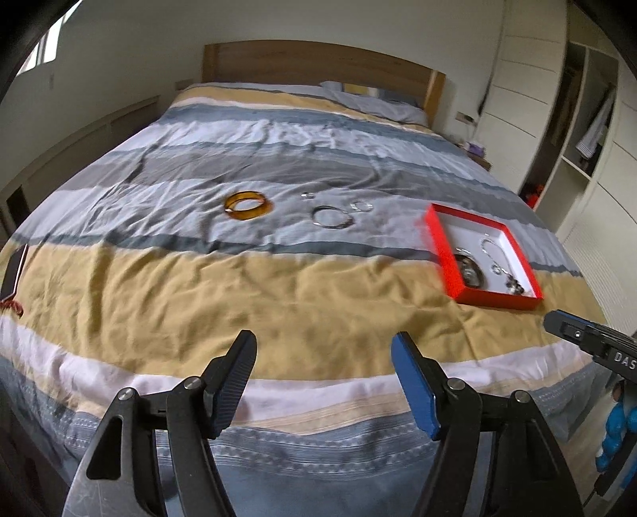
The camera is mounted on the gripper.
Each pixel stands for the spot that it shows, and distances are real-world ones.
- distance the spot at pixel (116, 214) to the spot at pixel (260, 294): 33.0 centimeters
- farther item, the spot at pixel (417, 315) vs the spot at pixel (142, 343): The spot at pixel (417, 315)
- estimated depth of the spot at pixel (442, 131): 171.9 centimeters
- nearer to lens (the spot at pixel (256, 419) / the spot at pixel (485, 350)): The spot at pixel (256, 419)
